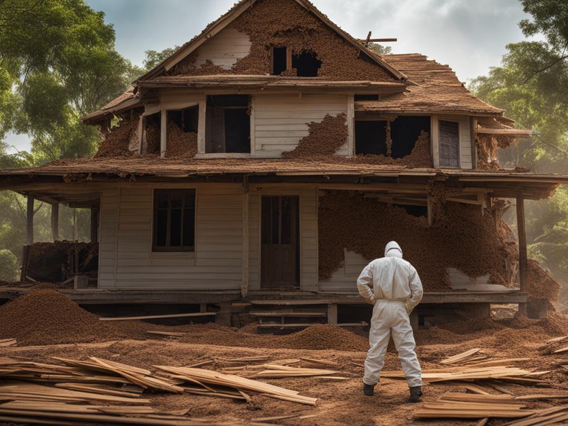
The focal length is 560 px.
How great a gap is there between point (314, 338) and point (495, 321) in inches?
202

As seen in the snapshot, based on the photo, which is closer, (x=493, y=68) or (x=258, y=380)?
(x=258, y=380)

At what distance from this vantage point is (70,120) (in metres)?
32.1

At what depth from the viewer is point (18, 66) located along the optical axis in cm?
3125

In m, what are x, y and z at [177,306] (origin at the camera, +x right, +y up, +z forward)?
(-2.66, -2.33, 14.05)

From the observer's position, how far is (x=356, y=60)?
1605 centimetres

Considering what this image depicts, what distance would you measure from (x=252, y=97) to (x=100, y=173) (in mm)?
4930

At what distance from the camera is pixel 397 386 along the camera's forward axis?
7.70m

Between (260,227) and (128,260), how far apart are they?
11.2 feet

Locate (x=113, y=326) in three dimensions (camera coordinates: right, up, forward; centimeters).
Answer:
(-358, -240, 1183)

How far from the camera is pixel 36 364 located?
752 centimetres

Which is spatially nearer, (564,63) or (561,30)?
(561,30)

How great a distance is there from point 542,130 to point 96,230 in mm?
35131

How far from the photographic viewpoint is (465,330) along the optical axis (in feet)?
42.7

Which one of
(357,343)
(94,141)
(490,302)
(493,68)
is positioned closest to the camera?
(357,343)

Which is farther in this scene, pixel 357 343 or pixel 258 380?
pixel 357 343

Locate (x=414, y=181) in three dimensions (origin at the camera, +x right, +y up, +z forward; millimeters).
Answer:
(3009, 739, 13113)

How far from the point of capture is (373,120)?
16099 millimetres

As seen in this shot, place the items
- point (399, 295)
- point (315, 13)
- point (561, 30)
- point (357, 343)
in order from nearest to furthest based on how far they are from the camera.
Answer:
point (399, 295), point (357, 343), point (315, 13), point (561, 30)

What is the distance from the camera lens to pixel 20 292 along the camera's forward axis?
1325 cm

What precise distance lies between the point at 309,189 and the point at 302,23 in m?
5.28

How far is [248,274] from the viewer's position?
533 inches

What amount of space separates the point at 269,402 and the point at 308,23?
12289 millimetres
